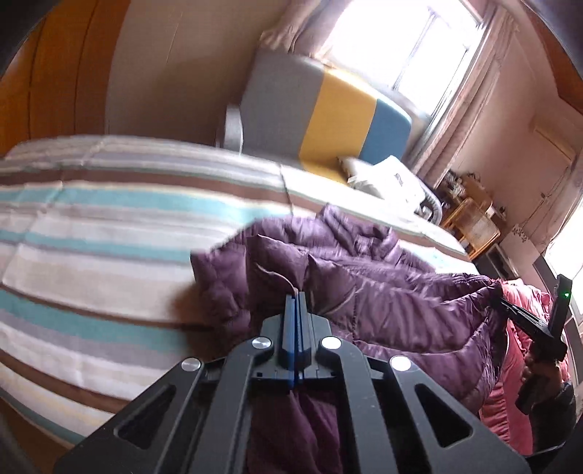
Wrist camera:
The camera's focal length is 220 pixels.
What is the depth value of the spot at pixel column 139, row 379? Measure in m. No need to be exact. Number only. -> 0.13
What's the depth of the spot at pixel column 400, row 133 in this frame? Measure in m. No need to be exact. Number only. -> 1.20
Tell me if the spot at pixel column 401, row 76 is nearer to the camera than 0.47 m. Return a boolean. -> False
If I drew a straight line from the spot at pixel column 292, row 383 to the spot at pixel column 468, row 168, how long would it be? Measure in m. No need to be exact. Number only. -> 2.65
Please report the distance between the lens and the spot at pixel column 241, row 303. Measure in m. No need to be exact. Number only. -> 0.18
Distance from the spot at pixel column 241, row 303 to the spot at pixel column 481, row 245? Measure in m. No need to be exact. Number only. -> 1.76
